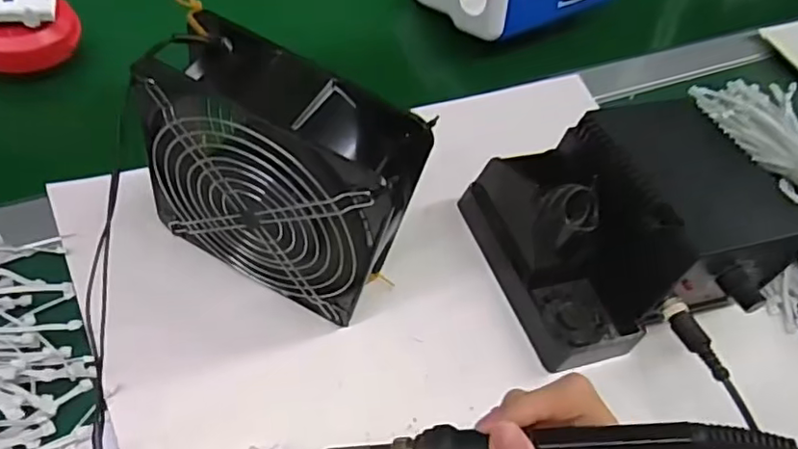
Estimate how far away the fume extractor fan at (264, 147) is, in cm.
36.4
